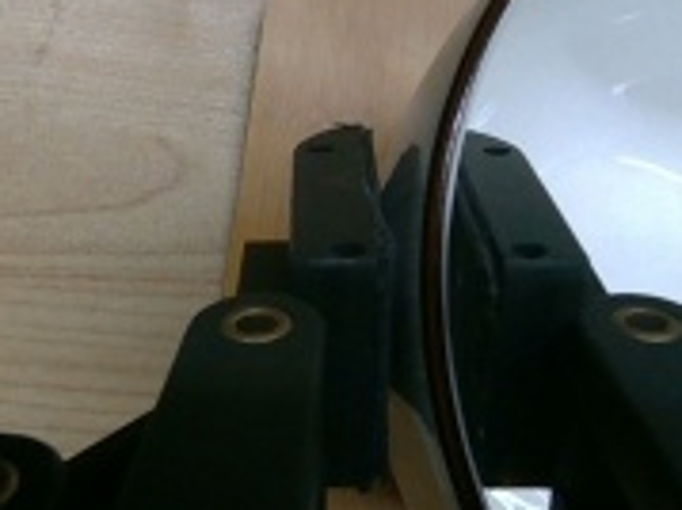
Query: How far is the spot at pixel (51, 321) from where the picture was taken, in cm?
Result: 14.5
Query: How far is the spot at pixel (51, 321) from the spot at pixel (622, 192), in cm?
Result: 11.0
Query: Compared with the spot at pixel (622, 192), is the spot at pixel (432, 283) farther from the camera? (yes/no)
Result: No
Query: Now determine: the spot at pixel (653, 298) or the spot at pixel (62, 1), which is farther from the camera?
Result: spot at pixel (62, 1)
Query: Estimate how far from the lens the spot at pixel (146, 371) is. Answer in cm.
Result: 14.6
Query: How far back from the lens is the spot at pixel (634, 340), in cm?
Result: 7.4
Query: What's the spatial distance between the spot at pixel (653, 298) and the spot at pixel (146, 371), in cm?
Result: 9.4
